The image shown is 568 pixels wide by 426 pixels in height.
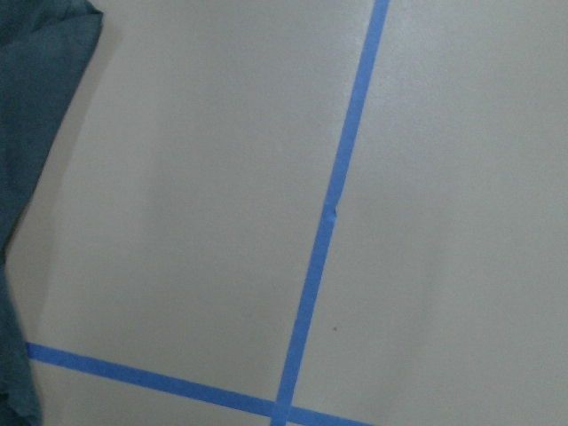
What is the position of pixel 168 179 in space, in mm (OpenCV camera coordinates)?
(-76, -21, 268)

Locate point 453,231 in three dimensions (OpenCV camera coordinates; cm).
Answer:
(11.0, 1.3, 26.9)

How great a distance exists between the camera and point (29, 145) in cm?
26.3

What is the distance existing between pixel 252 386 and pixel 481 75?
10.08 inches

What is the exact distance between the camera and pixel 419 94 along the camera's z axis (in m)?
0.278

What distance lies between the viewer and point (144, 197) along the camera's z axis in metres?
0.267

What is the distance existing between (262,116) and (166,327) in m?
0.150

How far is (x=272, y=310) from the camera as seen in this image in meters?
0.261

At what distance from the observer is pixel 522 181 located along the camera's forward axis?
0.274 m

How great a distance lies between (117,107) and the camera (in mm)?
273

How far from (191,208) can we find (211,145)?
0.144 ft

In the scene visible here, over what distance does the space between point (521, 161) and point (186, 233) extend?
0.228 m

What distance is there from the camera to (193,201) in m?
0.267

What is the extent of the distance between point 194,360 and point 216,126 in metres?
0.151

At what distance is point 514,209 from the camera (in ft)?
0.892

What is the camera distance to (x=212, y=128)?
273 mm

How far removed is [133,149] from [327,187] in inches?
5.13

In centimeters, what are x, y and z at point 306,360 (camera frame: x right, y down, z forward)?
(1.4, 9.4, 25.8)
